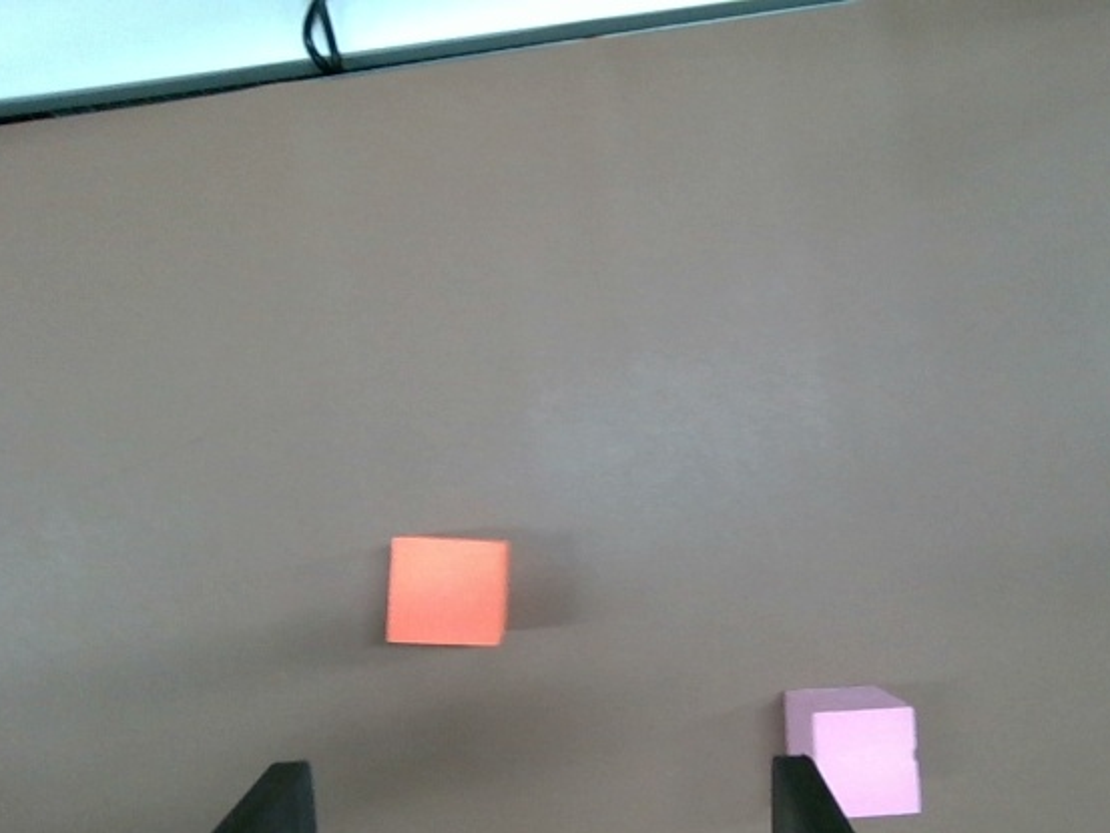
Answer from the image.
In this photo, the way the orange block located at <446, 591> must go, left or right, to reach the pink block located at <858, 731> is right.
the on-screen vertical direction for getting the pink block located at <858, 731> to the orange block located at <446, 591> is up
